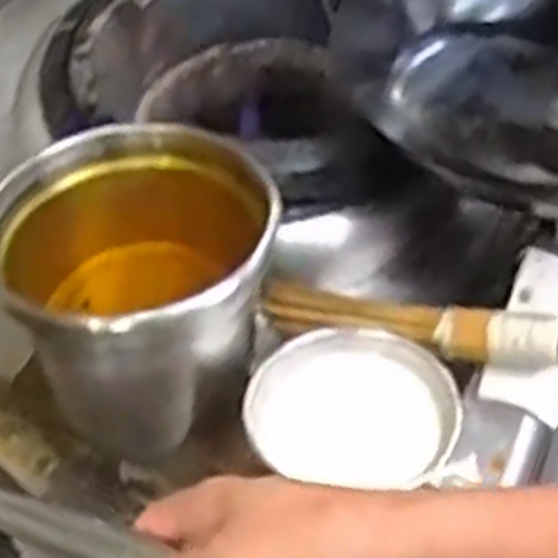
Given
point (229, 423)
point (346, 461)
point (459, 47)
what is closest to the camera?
point (346, 461)

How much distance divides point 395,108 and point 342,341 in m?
0.260

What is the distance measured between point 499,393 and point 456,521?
470 mm

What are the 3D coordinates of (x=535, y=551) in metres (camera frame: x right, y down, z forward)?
(0.107, 0.113, 0.434)

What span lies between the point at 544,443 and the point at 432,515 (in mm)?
475

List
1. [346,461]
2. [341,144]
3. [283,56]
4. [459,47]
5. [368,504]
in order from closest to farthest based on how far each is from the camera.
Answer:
[368,504] < [346,461] < [341,144] < [459,47] < [283,56]

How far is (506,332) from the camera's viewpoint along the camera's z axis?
899 mm

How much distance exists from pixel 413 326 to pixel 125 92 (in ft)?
1.471

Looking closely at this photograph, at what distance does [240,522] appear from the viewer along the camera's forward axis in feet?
1.520

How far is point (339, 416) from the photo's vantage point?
2.734 ft

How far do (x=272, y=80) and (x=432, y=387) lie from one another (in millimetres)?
617

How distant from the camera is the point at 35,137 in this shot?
115.1 cm

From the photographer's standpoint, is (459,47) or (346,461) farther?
(459,47)

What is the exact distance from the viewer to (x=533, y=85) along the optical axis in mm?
1138

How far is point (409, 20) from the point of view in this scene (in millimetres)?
1075

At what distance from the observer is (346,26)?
1.073 m

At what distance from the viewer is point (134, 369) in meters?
0.810

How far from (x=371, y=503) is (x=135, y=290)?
0.489 m

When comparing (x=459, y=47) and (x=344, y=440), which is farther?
(x=459, y=47)

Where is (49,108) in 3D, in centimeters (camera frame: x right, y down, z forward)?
(-23.9, -17.7, 107.1)

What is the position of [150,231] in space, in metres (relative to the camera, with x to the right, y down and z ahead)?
(-0.112, -0.042, 0.900)

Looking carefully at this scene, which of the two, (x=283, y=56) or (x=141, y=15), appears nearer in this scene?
(x=141, y=15)

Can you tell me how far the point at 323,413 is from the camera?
833 mm
